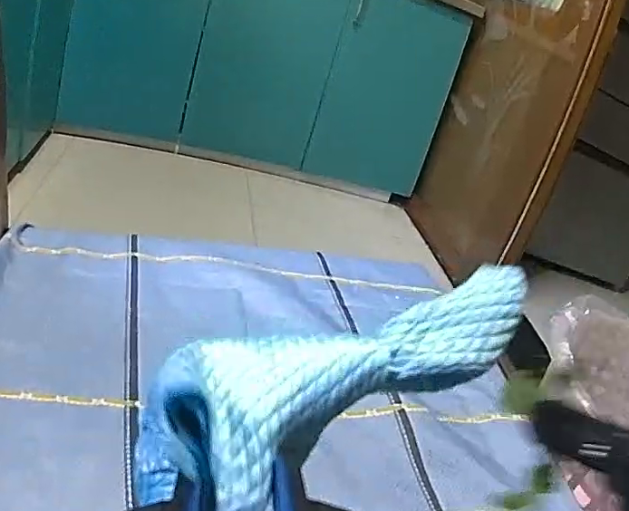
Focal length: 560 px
Input: Which is at a greater distance from the camera, point 481,345 or point 401,448?
a: point 401,448 b: point 481,345
Output: a
Input: 0.2 m: is point 481,496 farther than that from the camera?
a: No b: Yes
Output: b
Input: Guess how far point 269,175 is from the lens.
a: 0.96 m b: 1.95 m c: 3.97 m
Output: b
Input: the camera and point 433,146 more than 1 m apart?
a: No b: Yes
Output: b
Input: If I'm looking through this camera, how far away is point 129,125?
a: 1.79 m b: 0.86 m
Output: a
Input: Where along the depth axis is point 250,16, counting from the camera?
a: 0.88 m b: 0.47 m c: 1.66 m
Output: c
Input: Tell me how far it is between point 269,175 and point 481,496.
a: 3.28 m b: 6.33 m c: 12.21 m d: 1.70 m
Output: d
Input: How far do you reckon point 401,448 is from point 250,16?
a: 1.61 m b: 4.83 m c: 0.93 m d: 2.78 m
Output: a
